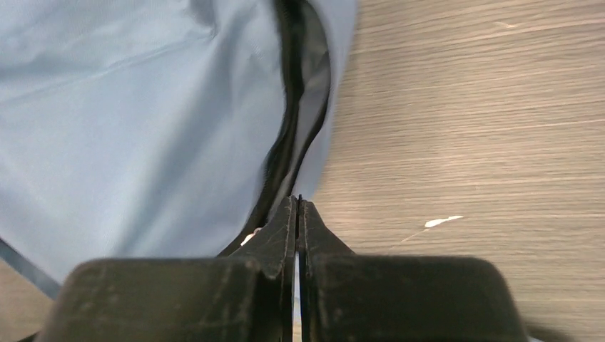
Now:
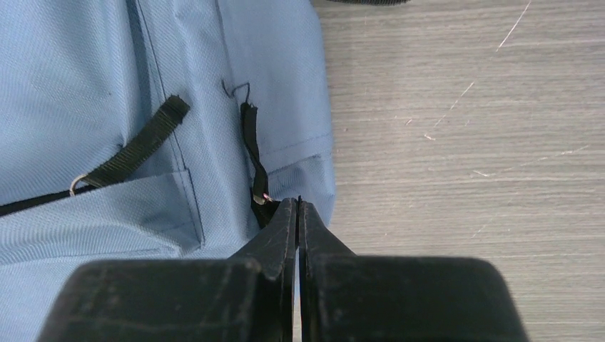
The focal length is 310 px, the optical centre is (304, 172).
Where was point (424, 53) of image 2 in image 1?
out of view
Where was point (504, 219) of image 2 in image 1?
[543, 76]
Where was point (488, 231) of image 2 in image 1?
[526, 94]
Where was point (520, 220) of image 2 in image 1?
[564, 76]
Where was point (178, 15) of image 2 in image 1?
out of view
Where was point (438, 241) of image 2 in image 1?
[469, 110]
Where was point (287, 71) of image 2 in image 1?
out of view
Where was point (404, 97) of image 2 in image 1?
out of view
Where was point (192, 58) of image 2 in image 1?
out of view
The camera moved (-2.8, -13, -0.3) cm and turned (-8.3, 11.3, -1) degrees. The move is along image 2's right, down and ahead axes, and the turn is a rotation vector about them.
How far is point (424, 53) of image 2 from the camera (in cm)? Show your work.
Same point in image 1: out of view, so can't triangulate
Depth ≈ 19.1 cm
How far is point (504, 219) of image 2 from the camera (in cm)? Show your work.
Same point in image 1: (543, 76)
Lens distortion: small
With the camera's turn undone = (543, 76) rotated by (8.3, -11.3, 1) degrees = (468, 43)
Parallax in y = 43 − 219 = -176 px
Pixels from centre = 43 − 172 = -129 px
Depth = (focal length × move down − pixels from centre × move ahead) / parallax = (310 × (-13) − (-129) × (-0.3)) / (-176) = (-4030 − 38.7) / (-176) = -4068.7 / (-176) = 23.1 cm
